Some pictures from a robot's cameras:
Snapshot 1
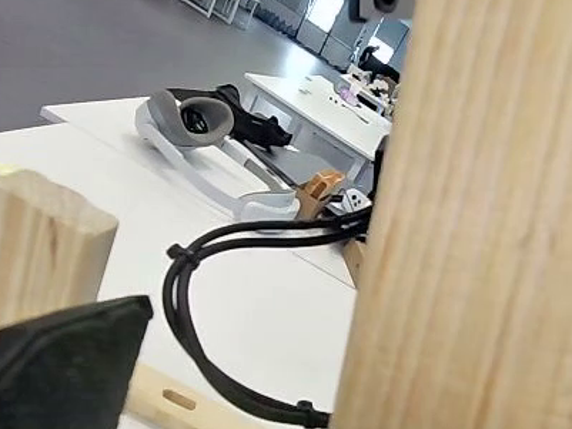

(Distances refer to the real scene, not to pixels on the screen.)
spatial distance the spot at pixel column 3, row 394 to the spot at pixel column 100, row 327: 0.024 metres
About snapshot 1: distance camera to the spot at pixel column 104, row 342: 0.078 metres
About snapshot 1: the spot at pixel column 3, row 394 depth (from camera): 0.054 metres
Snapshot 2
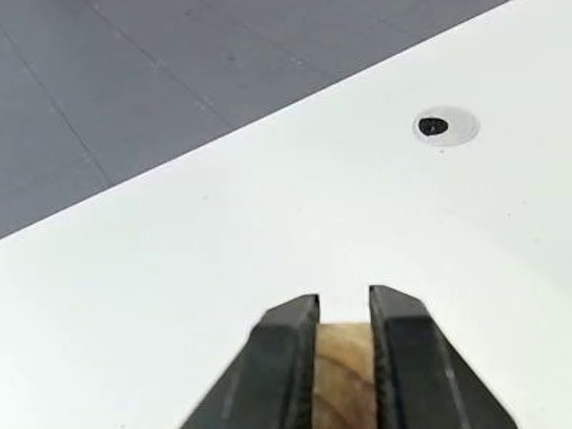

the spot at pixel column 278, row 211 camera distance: 0.381 metres
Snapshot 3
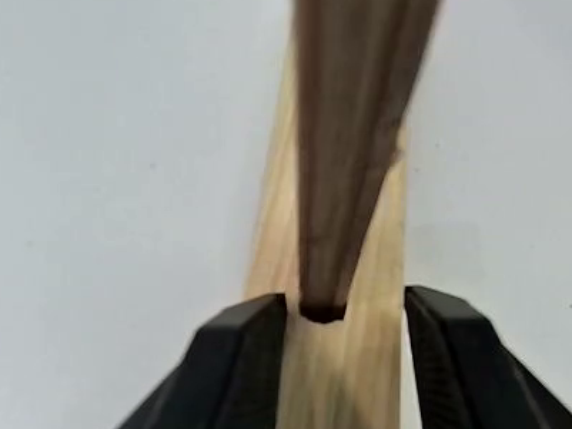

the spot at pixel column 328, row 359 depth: 0.091 metres
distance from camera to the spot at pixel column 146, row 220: 0.128 metres
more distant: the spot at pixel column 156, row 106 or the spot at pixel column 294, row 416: The spot at pixel column 156, row 106
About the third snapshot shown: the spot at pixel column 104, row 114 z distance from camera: 0.145 metres
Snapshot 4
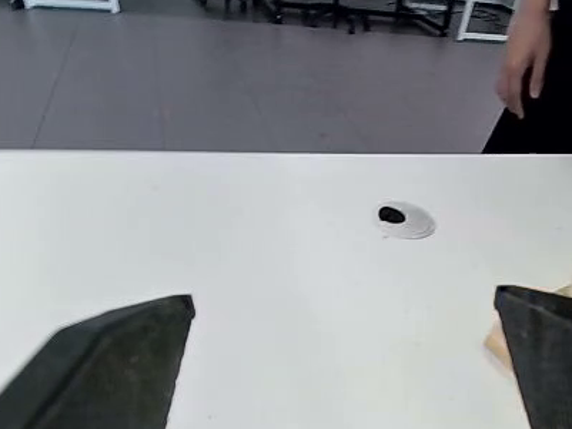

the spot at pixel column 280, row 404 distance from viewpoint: 0.241 metres
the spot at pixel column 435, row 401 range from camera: 0.249 metres
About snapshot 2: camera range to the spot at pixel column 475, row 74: 0.483 metres
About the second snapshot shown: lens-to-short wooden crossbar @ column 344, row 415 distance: 0.073 metres
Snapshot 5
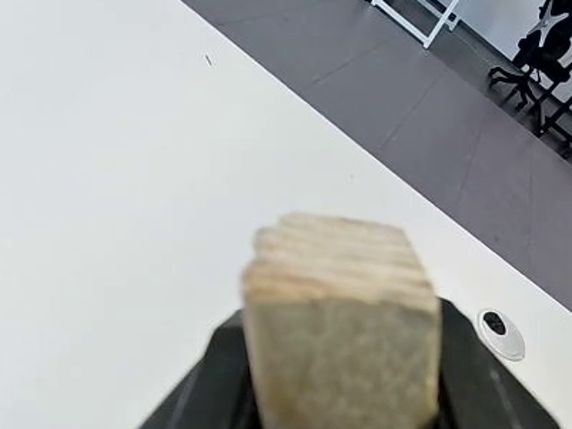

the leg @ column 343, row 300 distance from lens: 0.055 metres
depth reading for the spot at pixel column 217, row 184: 0.373 metres
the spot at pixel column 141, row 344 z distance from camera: 0.248 metres
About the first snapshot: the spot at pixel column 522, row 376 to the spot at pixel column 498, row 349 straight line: 0.005 metres
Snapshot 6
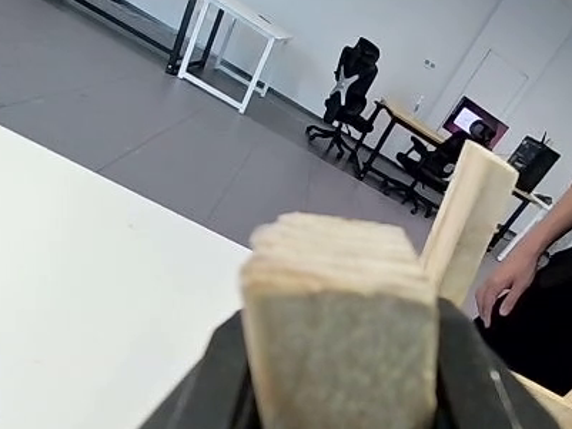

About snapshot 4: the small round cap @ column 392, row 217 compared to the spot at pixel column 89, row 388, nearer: The spot at pixel column 89, row 388
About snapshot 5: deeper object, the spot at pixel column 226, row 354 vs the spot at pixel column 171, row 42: The spot at pixel column 171, row 42
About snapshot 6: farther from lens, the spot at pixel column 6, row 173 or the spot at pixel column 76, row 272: The spot at pixel column 6, row 173
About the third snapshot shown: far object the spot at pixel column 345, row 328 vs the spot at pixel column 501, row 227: The spot at pixel column 501, row 227
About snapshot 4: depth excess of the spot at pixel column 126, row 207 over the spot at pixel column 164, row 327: 0.308 metres
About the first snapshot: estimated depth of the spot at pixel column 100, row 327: 0.078 metres
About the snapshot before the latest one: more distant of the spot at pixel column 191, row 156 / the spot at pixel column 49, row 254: The spot at pixel column 191, row 156
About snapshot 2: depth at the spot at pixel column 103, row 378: 0.290 metres
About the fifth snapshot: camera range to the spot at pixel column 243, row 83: 0.506 metres
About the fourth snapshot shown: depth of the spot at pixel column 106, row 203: 0.396 metres
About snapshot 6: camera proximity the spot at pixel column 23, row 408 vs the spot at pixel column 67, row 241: The spot at pixel column 23, row 408
